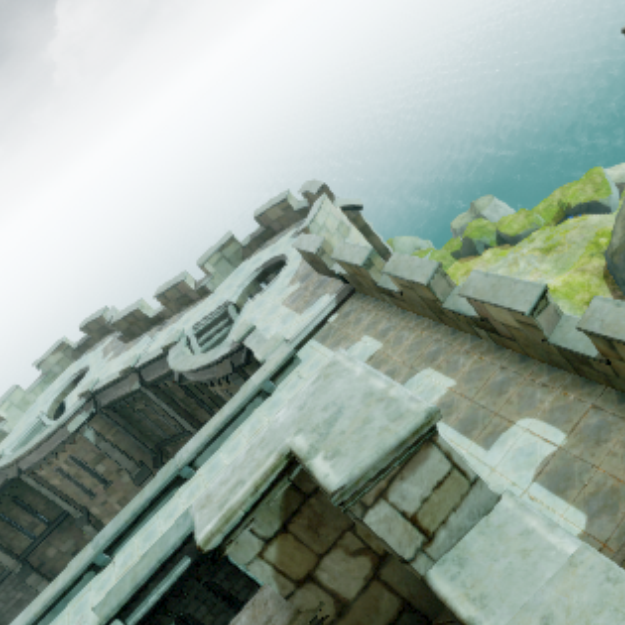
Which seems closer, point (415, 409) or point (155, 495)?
point (415, 409)

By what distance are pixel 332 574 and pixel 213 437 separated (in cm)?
1656

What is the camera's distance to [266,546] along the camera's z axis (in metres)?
3.72

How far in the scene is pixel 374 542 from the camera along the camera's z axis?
3.95 meters

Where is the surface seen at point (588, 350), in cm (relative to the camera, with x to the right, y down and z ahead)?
(480, 65, 1055)

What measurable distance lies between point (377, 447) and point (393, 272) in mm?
13223

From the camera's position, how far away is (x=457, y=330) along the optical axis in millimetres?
15710

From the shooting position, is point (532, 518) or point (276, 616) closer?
point (532, 518)

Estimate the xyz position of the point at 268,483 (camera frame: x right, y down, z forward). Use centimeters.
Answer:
(-21, 93, 364)

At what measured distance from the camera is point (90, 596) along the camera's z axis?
1909 cm

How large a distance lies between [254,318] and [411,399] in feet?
73.1

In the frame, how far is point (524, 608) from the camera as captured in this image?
115 inches

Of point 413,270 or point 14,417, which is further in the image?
point 14,417

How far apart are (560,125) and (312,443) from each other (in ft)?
245

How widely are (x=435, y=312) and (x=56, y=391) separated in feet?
96.6

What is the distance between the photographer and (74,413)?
33242 mm

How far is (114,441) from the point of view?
113ft

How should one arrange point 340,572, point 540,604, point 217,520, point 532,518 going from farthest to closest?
point 340,572 → point 217,520 → point 532,518 → point 540,604

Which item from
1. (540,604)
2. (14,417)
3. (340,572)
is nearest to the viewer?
(540,604)

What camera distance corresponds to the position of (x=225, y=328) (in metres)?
29.4

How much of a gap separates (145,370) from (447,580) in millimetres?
29398

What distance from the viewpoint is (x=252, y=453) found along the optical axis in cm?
404

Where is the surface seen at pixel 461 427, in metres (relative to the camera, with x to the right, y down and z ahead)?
(3.14, 2.36, 13.09)
